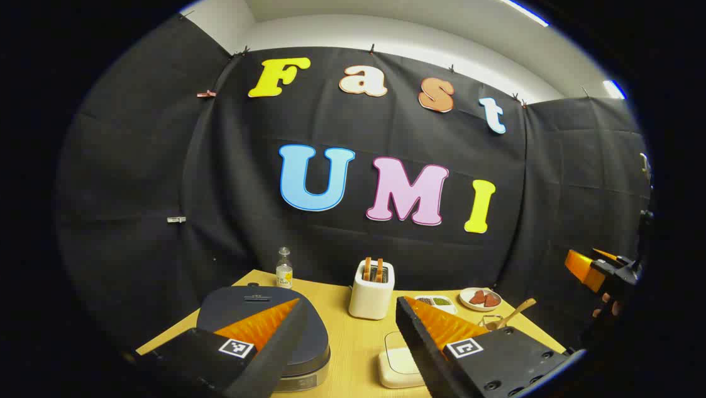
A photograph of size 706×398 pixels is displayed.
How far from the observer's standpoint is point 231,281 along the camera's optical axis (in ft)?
2.493

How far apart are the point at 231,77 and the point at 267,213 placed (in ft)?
3.044

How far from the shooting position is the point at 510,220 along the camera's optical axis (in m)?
0.730

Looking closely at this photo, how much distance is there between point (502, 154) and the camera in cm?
75.7

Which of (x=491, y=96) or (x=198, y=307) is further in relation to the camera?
(x=491, y=96)

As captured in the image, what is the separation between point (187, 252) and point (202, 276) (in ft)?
0.491

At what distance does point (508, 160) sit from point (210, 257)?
1.550m

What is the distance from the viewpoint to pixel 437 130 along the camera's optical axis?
0.762 m

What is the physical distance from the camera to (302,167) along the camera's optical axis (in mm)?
805

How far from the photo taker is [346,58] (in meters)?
0.798

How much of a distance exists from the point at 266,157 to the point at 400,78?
0.748 metres

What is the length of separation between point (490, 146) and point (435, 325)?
3.178ft

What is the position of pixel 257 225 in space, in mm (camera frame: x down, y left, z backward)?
(125, 410, -785)

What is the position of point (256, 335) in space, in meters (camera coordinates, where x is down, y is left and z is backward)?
(0.089, 0.057, -0.080)

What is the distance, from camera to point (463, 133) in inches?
29.92

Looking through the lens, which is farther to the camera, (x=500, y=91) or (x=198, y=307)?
(x=500, y=91)

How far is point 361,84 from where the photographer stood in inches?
31.36

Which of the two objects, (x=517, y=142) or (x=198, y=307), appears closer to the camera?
(x=198, y=307)

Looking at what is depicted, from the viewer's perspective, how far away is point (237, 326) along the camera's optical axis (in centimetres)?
8.6

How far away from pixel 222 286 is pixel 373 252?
2.527 feet

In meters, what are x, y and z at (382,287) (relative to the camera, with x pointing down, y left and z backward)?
(0.282, -0.084, -0.513)
